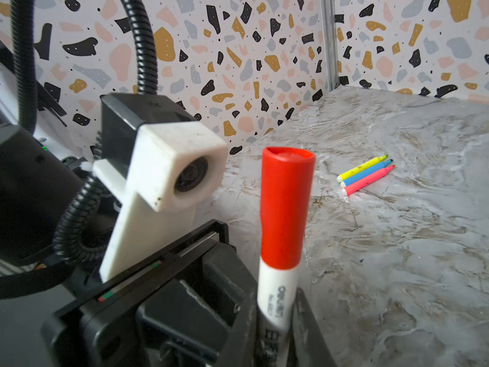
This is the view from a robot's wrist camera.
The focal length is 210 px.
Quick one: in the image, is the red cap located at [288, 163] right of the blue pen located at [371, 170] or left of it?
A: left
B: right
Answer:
A
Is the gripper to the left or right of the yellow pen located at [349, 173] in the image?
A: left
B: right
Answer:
A
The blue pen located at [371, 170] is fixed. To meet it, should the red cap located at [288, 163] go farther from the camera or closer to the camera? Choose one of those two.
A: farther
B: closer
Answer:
A
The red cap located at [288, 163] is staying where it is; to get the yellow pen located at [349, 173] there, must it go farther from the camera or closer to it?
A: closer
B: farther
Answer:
A
